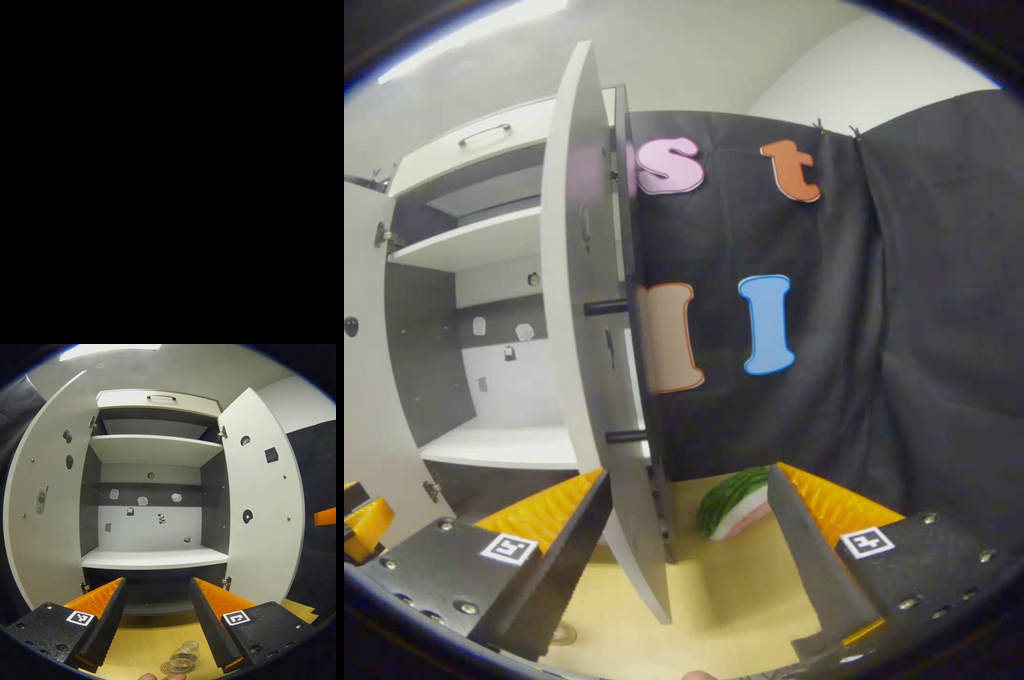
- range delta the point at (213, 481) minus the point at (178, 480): -10.8 cm
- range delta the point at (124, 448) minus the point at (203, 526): -18.5 cm
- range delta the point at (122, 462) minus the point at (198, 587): 52.2 cm
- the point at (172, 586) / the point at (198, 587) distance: 55.5 cm
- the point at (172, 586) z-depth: 58.9 cm
